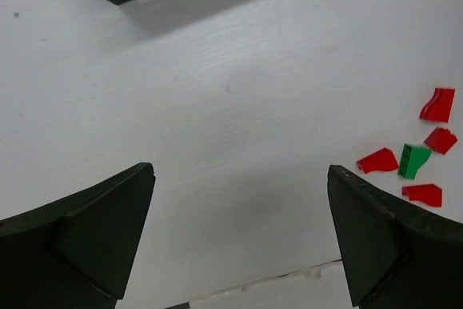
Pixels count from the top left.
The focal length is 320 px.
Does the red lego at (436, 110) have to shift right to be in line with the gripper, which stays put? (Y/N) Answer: N.
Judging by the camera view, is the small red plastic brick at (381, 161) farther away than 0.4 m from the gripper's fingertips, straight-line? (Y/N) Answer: N.
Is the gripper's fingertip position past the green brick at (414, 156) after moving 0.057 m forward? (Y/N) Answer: N.
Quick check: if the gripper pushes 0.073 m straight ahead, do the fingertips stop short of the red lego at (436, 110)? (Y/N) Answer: Y.
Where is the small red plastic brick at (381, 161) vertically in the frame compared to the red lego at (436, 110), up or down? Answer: Down.
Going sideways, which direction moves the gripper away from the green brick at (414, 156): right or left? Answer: Left.
